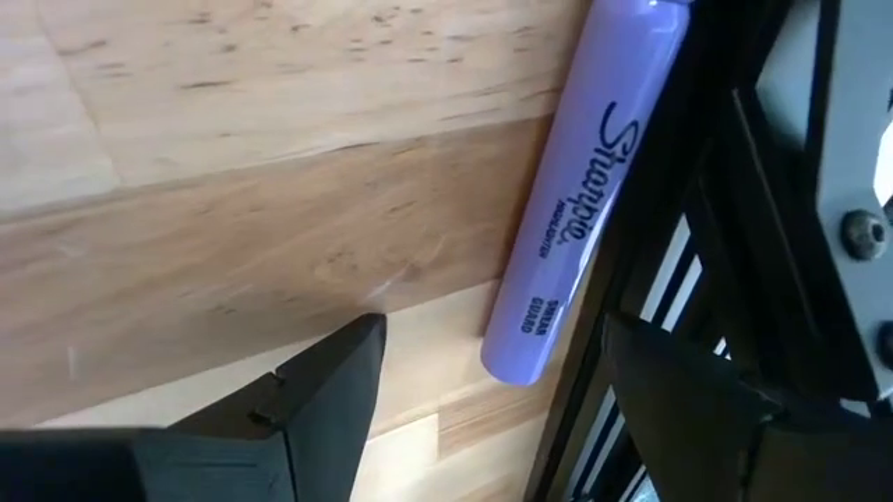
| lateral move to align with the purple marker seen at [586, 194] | Right by 0.017 metres |
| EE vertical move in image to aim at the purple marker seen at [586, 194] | Up |
